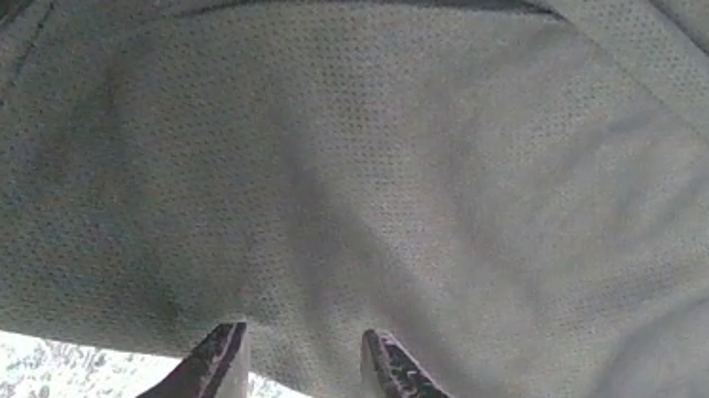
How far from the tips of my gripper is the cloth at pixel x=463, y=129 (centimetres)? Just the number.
5.2
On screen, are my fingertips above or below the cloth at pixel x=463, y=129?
below
